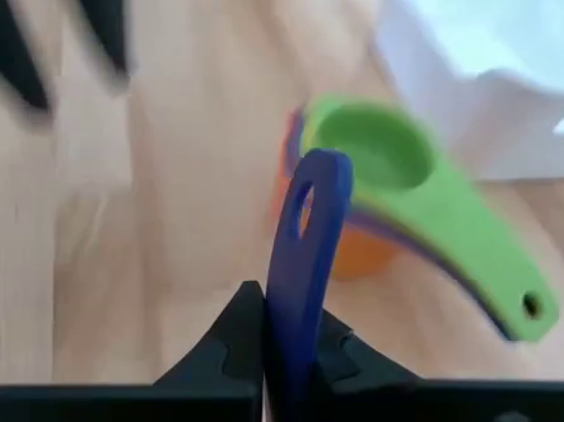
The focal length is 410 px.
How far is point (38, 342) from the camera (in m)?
0.202
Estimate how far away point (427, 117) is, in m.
0.298
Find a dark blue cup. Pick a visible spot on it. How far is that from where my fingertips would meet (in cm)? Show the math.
Where the fingertips would meet: at (269, 297), depth ~ 10.9 cm
Dark blue cup: at (313, 217), depth ~ 7.5 cm
Ahead = object depth - fingertip depth = 7.5 - 10.9 = -3.4 cm
Right of the fingertips ~ 0.5 cm
Down from the fingertips ~ -2.0 cm
Straight-line distance = sqrt(ahead**2 + right**2 + down**2) = sqrt((-3.4)**2 + 0.5**2 + (-2.0)**2) = 4.0 cm
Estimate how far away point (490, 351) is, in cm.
21.8
